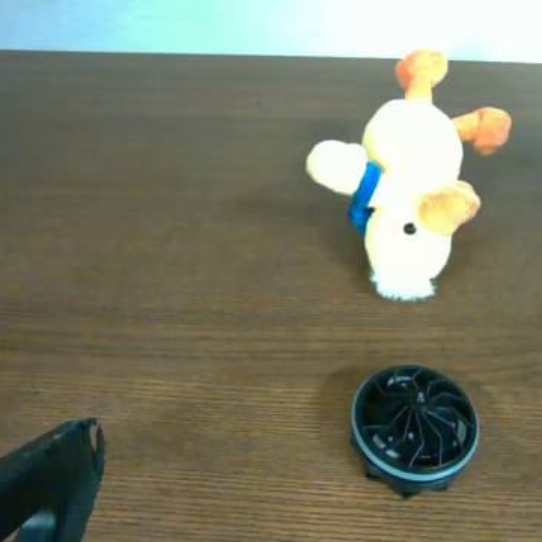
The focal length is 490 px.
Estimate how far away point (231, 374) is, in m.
0.241
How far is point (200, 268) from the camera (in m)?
0.296
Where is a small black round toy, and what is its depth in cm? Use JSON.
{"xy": [414, 414], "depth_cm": 19.7}
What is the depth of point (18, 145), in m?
0.402
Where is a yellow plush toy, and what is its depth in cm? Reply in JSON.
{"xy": [398, 172], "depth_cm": 27.5}
